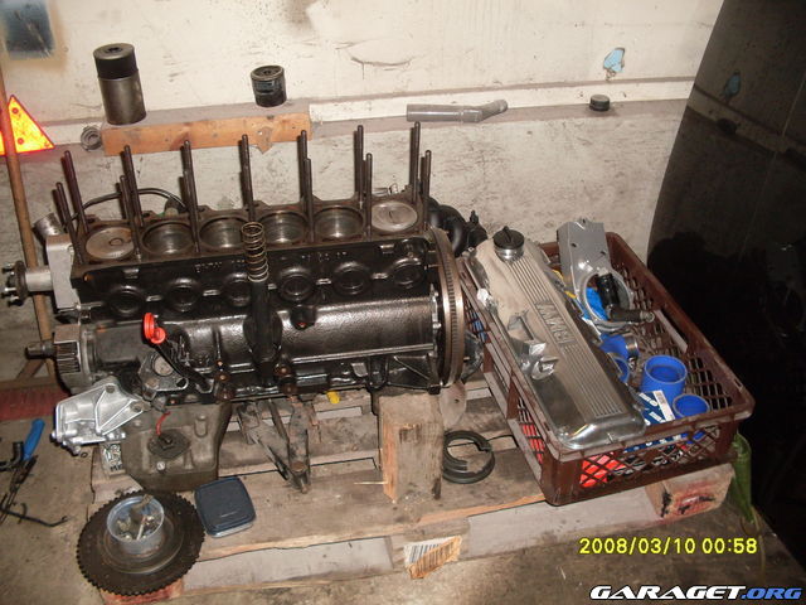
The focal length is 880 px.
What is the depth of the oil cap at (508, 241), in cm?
187.0
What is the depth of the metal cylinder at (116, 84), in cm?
192.0
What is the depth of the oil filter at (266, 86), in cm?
200.9
